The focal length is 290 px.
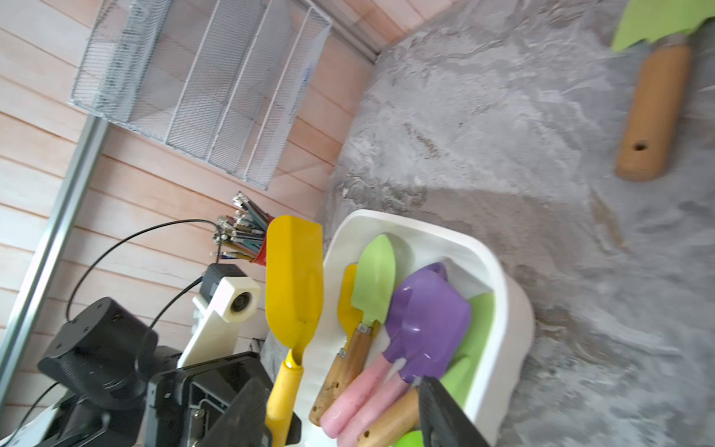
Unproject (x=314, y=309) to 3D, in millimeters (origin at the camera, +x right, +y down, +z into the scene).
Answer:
(-31, 56, 197)

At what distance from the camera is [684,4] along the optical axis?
0.201 metres

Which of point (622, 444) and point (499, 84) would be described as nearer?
point (622, 444)

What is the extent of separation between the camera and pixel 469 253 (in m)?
0.231

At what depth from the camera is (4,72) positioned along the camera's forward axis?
449mm

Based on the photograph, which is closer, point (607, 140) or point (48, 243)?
point (607, 140)

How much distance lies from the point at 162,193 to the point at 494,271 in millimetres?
630

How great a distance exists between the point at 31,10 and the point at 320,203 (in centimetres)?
58.2

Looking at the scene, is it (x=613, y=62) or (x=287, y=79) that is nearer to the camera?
(x=613, y=62)

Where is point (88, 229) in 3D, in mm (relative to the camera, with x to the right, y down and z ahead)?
(-518, 11, 529)

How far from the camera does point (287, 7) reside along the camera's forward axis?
21.67 inches

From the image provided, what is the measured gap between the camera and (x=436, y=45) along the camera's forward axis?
46.7 cm

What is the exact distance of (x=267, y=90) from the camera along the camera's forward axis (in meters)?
0.564

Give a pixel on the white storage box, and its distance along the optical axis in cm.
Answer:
(506, 279), 18.1 cm

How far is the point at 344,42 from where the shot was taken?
0.680m

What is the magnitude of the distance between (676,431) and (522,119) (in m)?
0.239

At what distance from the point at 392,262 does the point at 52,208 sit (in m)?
0.608

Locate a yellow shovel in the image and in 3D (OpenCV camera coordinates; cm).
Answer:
(295, 279), at (-4.1, 3.5, 18.8)

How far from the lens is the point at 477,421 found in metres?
0.170
